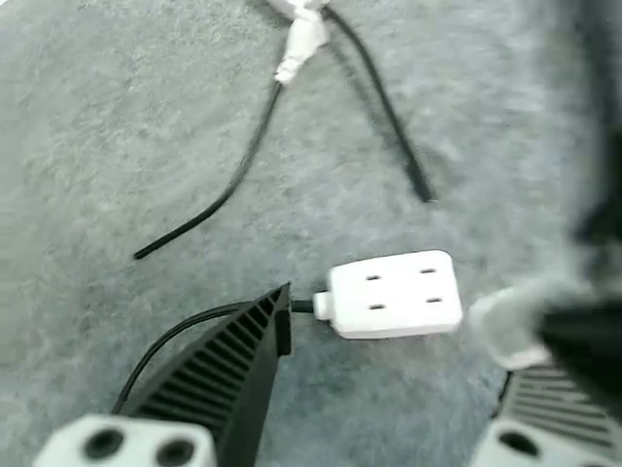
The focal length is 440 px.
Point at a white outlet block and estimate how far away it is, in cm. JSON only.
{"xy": [394, 295], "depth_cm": 17.3}
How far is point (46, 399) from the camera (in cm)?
21.9
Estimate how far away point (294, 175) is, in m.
0.225
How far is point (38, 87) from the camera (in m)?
0.302
